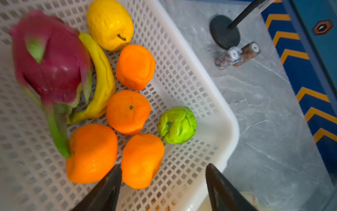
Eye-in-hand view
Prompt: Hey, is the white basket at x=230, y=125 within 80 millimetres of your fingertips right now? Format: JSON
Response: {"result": false}

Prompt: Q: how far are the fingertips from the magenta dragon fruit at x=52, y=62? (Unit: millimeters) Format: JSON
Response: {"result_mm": 181}

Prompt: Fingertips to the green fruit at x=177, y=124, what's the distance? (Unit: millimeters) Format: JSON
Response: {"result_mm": 102}

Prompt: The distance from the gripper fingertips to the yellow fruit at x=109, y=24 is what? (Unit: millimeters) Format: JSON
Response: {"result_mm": 211}

